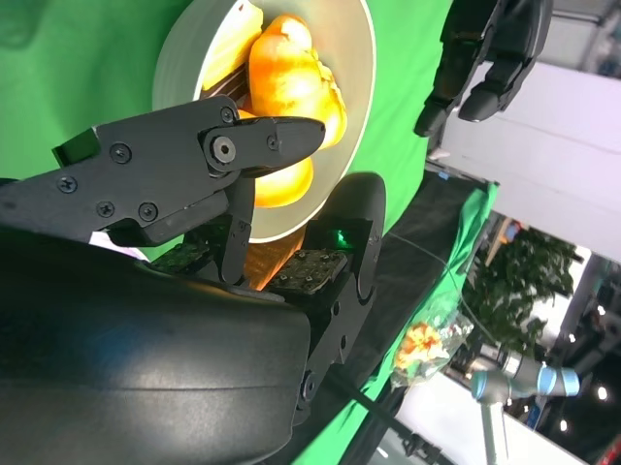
[INFO] range offset the point at (512, 358) behind the point at (173, 52): 90.6 centimeters
[INFO] the point at (21, 81) distance from lens: 20.8 centimeters
[INFO] d_depth(the point at (428, 88), the point at (193, 54)): 46.4 centimeters
[INFO] distance between the point at (21, 81) and the point at (370, 444): 133.6 centimeters
[INFO] spatial distance the point at (193, 54) to the point at (173, 52): 3.5 centimeters
[INFO] estimated 3D distance, the point at (512, 358) to the point at (428, 88): 88.9 centimeters
[INFO] the point at (370, 444) camera range: 123.3 centimeters
[INFO] depth reading for the point at (484, 134): 251.2 centimeters
